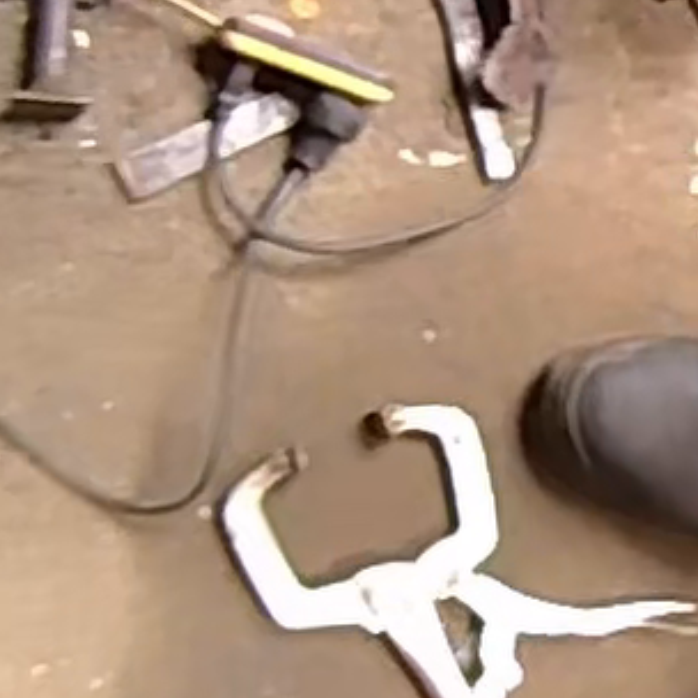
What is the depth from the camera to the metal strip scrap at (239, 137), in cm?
93.0
